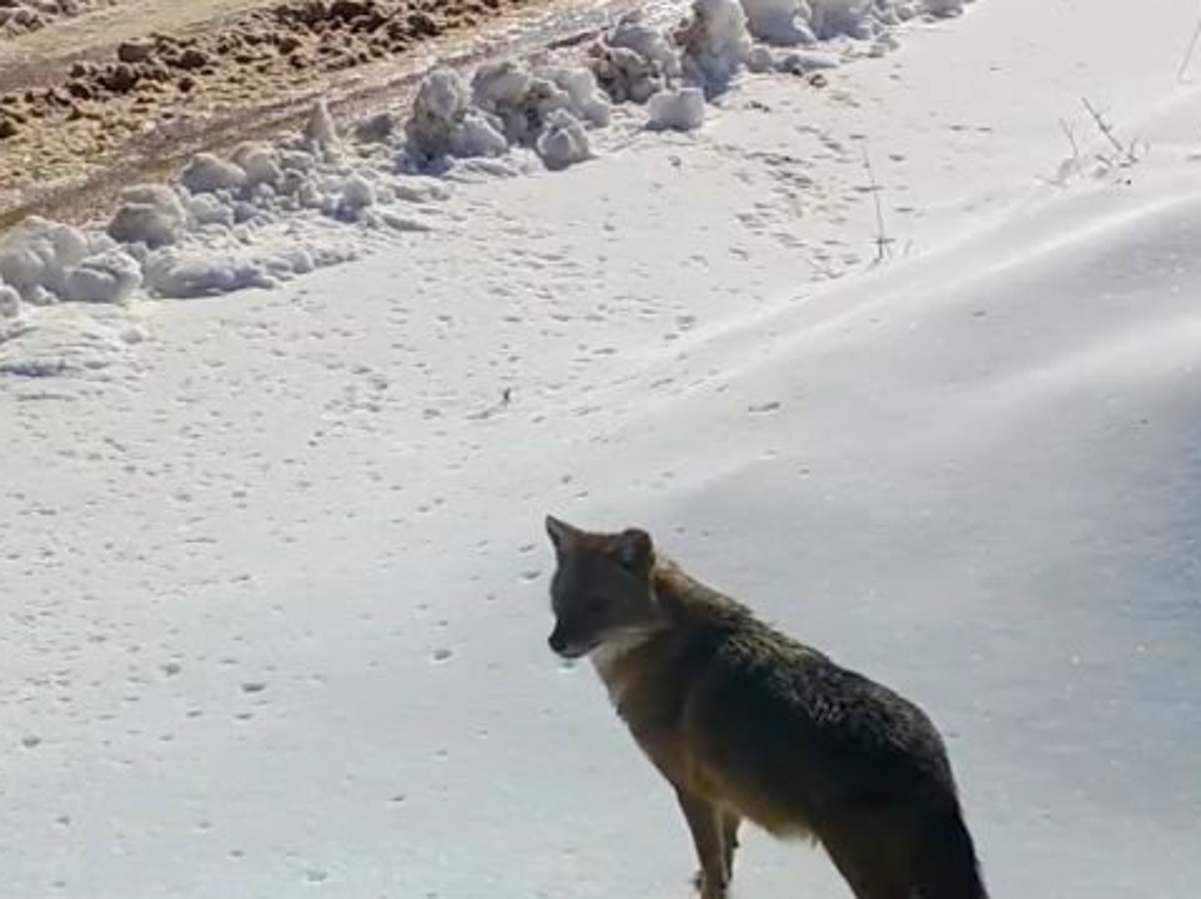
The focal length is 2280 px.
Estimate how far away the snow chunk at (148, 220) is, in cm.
1058.6
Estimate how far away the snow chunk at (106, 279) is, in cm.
1008.6
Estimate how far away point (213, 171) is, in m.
11.031
